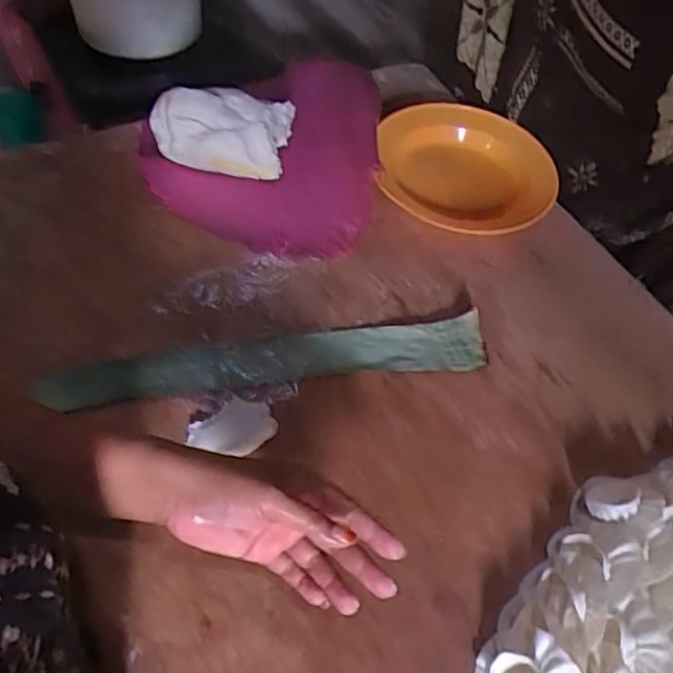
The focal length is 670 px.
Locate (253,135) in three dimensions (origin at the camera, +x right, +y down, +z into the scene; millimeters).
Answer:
(-89, -217, 720)

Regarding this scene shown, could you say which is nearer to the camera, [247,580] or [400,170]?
[247,580]

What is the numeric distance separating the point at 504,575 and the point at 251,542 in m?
0.211

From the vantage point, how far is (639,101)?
727 mm

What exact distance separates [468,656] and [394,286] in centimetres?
35.9

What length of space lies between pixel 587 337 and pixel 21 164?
0.633 m

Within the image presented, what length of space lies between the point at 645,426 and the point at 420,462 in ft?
0.718

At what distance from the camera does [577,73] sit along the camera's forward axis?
29.58 inches

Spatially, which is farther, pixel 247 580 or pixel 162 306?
pixel 162 306

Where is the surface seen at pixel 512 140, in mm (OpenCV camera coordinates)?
(220, -245, 834)

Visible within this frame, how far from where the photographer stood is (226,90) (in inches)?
28.22

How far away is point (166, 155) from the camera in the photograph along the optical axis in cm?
74.3

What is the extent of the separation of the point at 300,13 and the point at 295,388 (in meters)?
0.996

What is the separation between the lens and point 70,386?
59.6 cm

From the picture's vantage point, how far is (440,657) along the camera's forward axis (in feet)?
1.593

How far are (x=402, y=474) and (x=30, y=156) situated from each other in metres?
0.539

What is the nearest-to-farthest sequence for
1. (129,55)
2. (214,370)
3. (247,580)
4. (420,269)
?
1. (247,580)
2. (214,370)
3. (420,269)
4. (129,55)

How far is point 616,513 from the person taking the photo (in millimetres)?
532

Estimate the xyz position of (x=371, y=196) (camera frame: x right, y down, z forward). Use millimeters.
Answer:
(39, -153, 735)

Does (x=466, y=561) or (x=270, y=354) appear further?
(x=270, y=354)

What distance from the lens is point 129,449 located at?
42.4 centimetres

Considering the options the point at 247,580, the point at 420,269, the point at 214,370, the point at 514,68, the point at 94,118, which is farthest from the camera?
the point at 94,118

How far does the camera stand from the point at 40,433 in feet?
1.429
